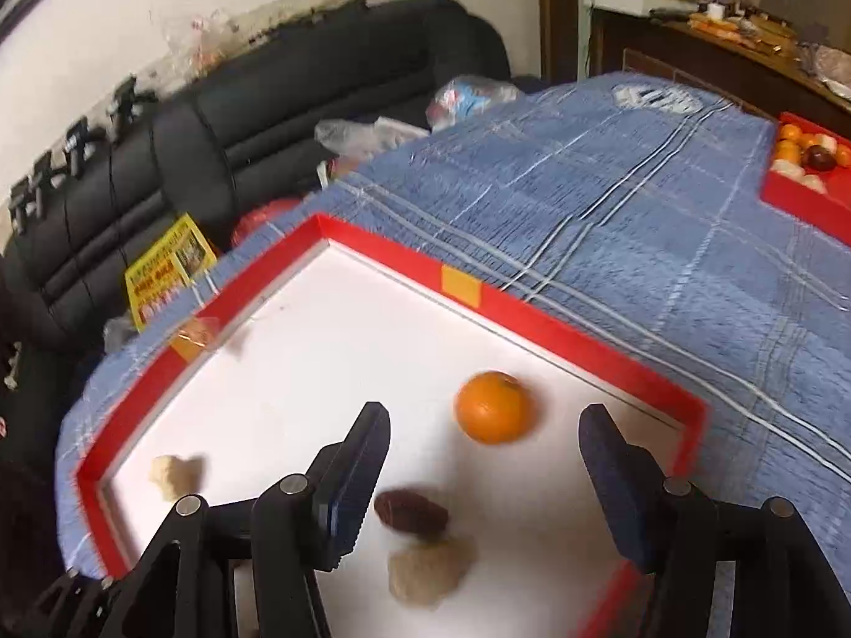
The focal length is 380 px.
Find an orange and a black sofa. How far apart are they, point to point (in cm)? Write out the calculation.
Orange: pixel (494, 415), depth ≈ 14.8 cm
Black sofa: pixel (272, 96), depth ≈ 75.7 cm
Difference in the image plane ≈ 83.3 cm
Depth difference = 75.7 − 14.8 = 60.9 cm
Straight-line distance = √(difference in the image plane² + depth difference²) = √(83.3² + 60.9²) = 103.2 cm
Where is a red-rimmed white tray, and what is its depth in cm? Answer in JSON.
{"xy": [550, 331], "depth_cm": 17.8}
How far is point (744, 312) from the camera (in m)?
0.196
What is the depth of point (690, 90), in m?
0.417
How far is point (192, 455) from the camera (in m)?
0.159
